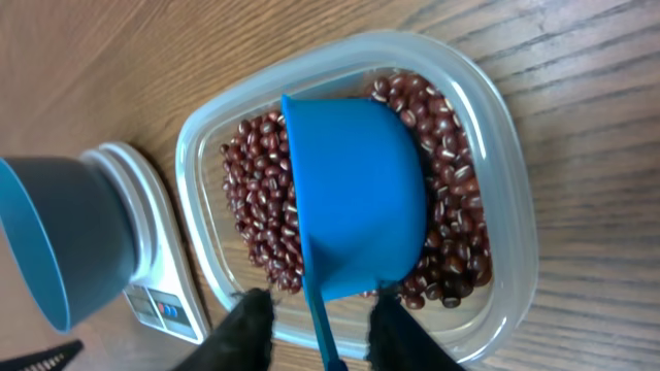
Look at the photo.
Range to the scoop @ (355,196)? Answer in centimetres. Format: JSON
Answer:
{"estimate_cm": 11.0}
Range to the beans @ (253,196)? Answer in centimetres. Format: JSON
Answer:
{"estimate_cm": 17.7}
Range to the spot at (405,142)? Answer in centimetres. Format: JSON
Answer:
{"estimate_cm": 12.1}
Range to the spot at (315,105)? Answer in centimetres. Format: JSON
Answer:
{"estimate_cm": 12.0}
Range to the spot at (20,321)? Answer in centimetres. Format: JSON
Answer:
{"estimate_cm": 88.3}
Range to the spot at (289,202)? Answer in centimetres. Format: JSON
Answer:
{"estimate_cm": 16.4}
